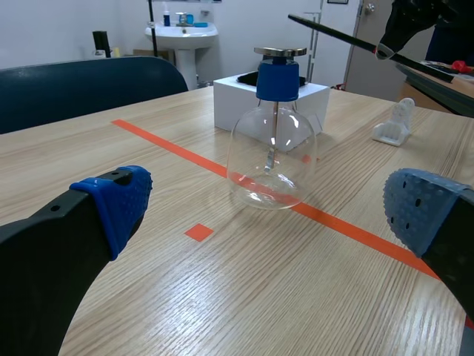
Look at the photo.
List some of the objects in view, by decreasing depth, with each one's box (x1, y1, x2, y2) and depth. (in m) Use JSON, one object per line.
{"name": "grey door", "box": [346, 0, 433, 101], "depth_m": 2.480}
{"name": "blue bottle", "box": [164, 10, 170, 27], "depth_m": 2.067}
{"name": "white pedestal sink", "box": [145, 23, 218, 90], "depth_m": 1.982}
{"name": "dark blue chair", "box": [0, 56, 187, 134], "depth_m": 0.513}
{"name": "white plastic bracket", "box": [372, 98, 415, 146], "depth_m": 0.467}
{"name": "white box", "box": [213, 75, 330, 134], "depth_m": 0.457}
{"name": "red object", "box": [185, 224, 213, 242], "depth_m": 0.271}
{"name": "clear glass flask", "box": [227, 99, 316, 209], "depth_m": 0.266}

